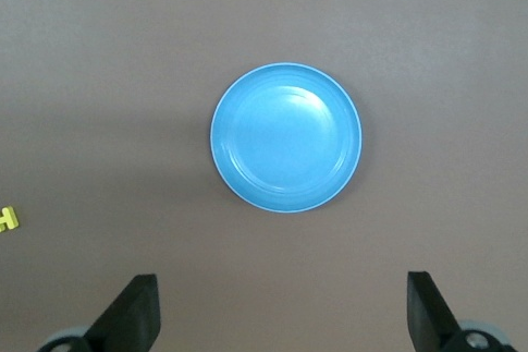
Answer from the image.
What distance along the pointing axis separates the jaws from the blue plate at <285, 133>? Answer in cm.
Looking down the gripper's axis, the fingertips are behind the blue plate at <285, 133> by 40.7 cm.
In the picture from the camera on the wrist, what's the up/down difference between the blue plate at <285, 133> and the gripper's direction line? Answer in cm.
Looking through the wrist camera, the vertical separation between the gripper's forward line and the blue plate at <285, 133> is 0.1 cm up.
